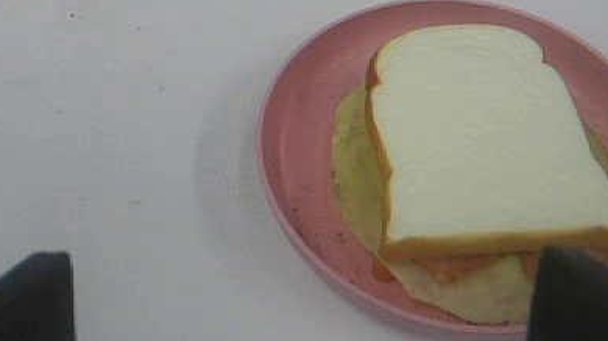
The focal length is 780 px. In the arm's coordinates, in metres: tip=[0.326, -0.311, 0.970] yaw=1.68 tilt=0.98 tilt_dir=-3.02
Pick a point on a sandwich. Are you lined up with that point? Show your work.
Sandwich: at (484, 144)
Spot straight below the gripper: below the picture
Gap right in the picture ≈ 0.092 m
Gap up in the picture ≈ 0.156 m
Picture right, in the arm's axes = (cos(yaw), sin(yaw)) = (cos(1.68), sin(1.68)) = (-0.109, 0.994)
Picture up, in the arm's axes = (-sin(yaw), cos(yaw)) = (-0.994, -0.109)
Move = gap right × picture right + gap up × picture up = 0.092 × (-0.109, 0.994) + 0.156 × (-0.994, -0.109) = (-0.165, 0.074) m
Target = tip + move = (0.326, -0.311) + (-0.165, 0.074) = (0.161, -0.237) m
Distance to move = √((-0.165)² + 0.074²) = 0.181 m
Lined up (within 0.02 m)? 0.181 ≥ 0.02, so no
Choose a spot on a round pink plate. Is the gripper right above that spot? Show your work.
Round pink plate: at (276, 134)
Spot straight below the gripper: below the picture
Gap right in the picture ≈ -0.009 m
Gap up in the picture ≈ 0.189 m
Picture right, in the arm's axes = (cos(yaw), sin(yaw)) = (cos(1.68), sin(1.68)) = (-0.109, 0.994)
Picture up, in the arm's axes = (-sin(yaw), cos(yaw)) = (-0.994, -0.109)
Move = gap right × picture right + gap up × picture up = -0.009 × (-0.109, 0.994) + 0.189 × (-0.994, -0.109) = (-0.187, -0.030) m
Target = tip + move = (0.326, -0.311) + (-0.187, -0.030) = (0.139, -0.341) m
Distance to move = √((-0.187)² + (-0.030)²) = 0.189 m
Lined up (within 0.02 m)? 0.189 ≥ 0.02, so no
